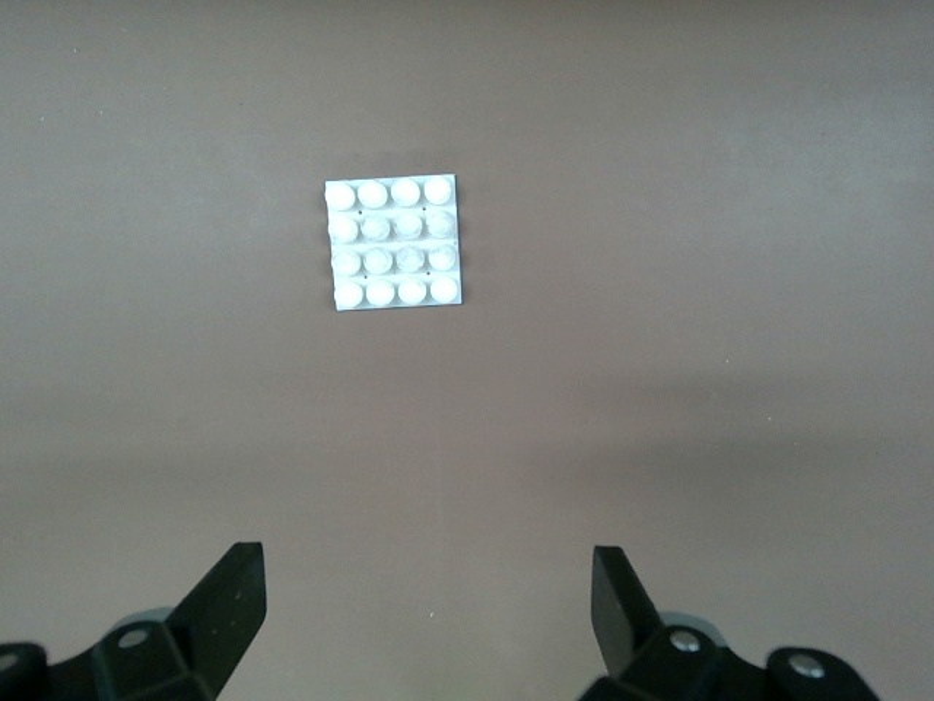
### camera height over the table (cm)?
57.9

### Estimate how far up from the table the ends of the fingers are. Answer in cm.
42.8

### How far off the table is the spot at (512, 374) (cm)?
0.0

